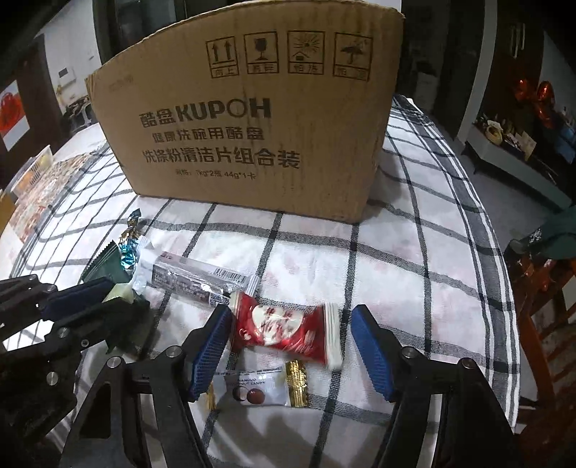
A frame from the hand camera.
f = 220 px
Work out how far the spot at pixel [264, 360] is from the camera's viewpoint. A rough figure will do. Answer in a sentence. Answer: Along the camera's viewing axis, the spot at pixel [264, 360] is 12 cm out.
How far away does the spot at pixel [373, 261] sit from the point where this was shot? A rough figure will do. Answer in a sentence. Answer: The distance from the camera to the spot at pixel [373, 261] is 15 cm.
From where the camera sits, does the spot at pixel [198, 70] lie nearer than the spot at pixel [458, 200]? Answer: Yes.
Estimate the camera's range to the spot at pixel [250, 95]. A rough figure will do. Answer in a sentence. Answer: The range from the camera to the spot at pixel [250, 95] is 10 cm.
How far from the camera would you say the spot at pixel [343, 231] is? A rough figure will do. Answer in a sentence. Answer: From where the picture was taken, the spot at pixel [343, 231] is about 17 cm away.
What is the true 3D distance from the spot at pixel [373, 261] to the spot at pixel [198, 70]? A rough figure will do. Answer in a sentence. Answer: The segment joining the spot at pixel [373, 261] and the spot at pixel [198, 70] has a length of 17 cm.
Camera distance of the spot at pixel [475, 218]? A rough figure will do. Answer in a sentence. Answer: Along the camera's viewing axis, the spot at pixel [475, 218] is 17 cm out.
